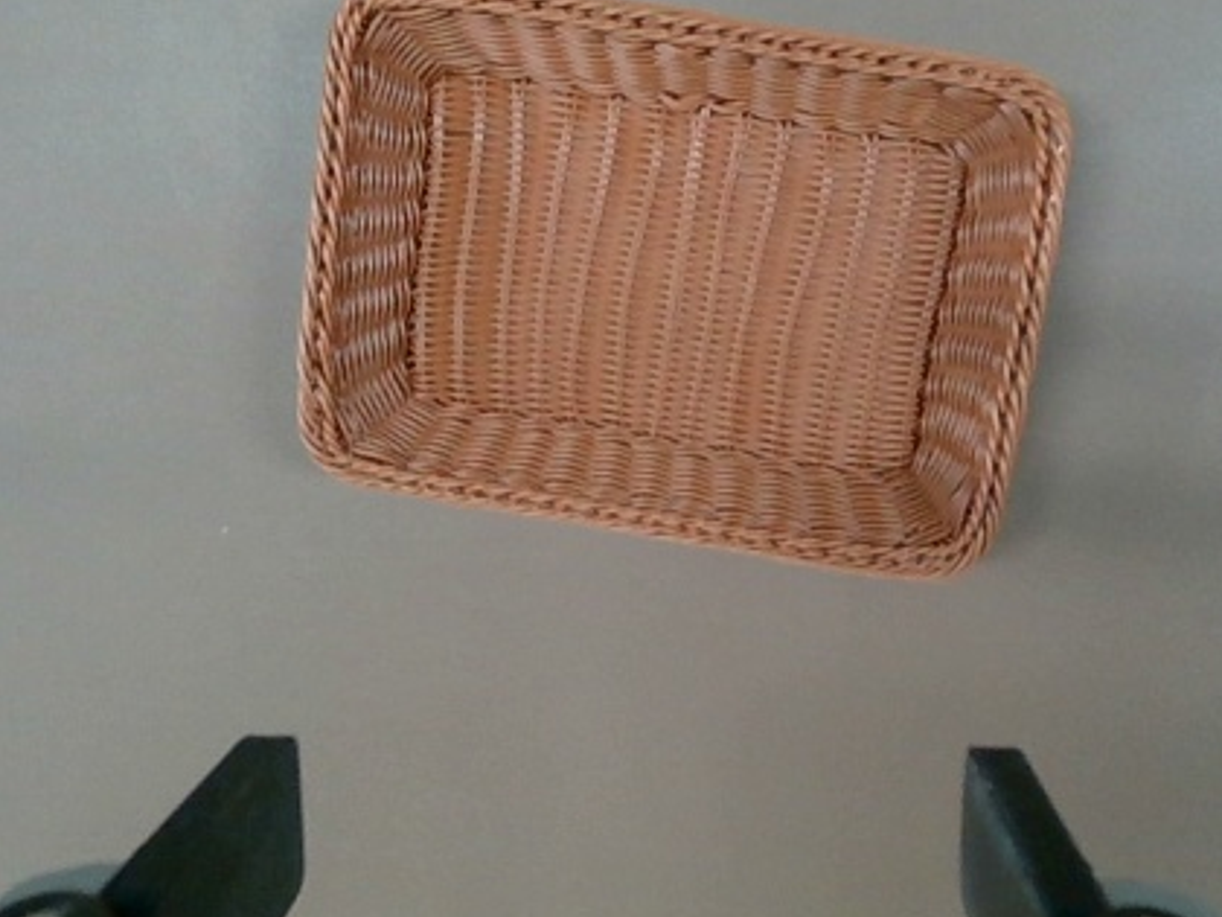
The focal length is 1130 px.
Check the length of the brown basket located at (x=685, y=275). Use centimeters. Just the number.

34.4

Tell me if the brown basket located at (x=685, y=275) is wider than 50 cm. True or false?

false

